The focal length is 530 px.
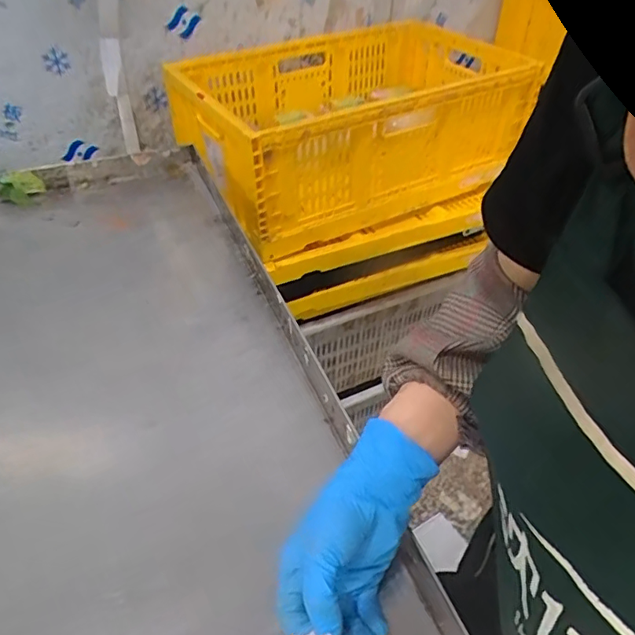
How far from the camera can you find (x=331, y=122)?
80.4cm

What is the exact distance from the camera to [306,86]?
117.0 cm

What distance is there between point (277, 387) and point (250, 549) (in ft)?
0.566

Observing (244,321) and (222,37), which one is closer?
(244,321)

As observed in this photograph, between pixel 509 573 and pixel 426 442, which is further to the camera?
pixel 426 442

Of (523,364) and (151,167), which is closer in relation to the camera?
(523,364)

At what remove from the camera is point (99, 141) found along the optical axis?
111.1 cm

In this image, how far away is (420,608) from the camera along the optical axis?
556 millimetres

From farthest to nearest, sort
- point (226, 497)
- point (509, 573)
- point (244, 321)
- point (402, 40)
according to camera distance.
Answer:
point (402, 40)
point (244, 321)
point (226, 497)
point (509, 573)

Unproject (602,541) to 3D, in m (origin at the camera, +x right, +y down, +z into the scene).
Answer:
(0.112, 0.088, 0.211)

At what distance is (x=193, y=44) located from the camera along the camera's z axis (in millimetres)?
1027

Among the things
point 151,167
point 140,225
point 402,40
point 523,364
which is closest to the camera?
point 523,364

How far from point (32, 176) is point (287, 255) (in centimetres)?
42.8

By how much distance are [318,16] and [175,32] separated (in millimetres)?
306

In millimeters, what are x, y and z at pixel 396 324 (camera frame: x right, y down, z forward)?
(180, 17, 1217)

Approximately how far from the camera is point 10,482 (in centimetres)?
48.9

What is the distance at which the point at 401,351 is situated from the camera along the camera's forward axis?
417mm

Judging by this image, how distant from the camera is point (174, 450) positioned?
0.506m

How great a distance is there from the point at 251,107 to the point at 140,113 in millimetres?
227

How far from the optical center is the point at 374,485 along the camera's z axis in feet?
1.226

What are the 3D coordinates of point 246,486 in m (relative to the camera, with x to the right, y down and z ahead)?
(-0.064, 0.153, 0.484)

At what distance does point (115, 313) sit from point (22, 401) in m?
0.145

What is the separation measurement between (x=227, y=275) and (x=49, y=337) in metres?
0.228
